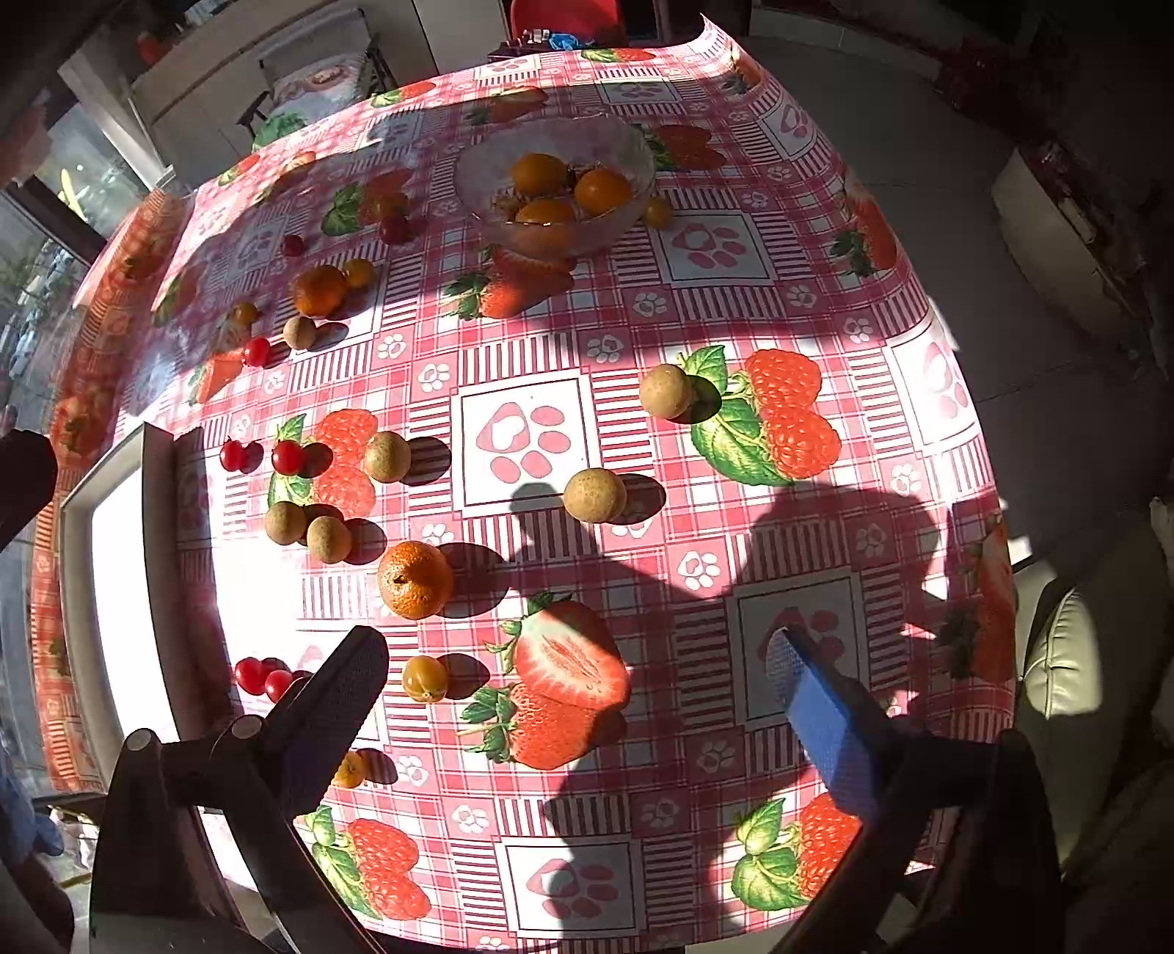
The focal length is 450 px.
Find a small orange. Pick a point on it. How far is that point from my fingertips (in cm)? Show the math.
Where the fingertips would meet: pixel (579, 625), depth ~ 12.9 cm
Small orange: pixel (413, 574), depth ~ 18.8 cm
Ahead = object depth - fingertip depth = 18.8 - 12.9 = 5.9 cm
Right of the fingertips ~ -7.2 cm
Down from the fingertips ~ -0.4 cm
Straight-line distance = sqrt(ahead**2 + right**2 + down**2) = sqrt(5.9**2 + (-7.2)**2 + (-0.4)**2) = 9.3 cm
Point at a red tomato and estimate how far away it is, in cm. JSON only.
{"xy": [287, 452], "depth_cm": 22.2}
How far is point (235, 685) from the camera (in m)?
0.212
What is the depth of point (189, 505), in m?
0.242
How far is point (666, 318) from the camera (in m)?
0.237
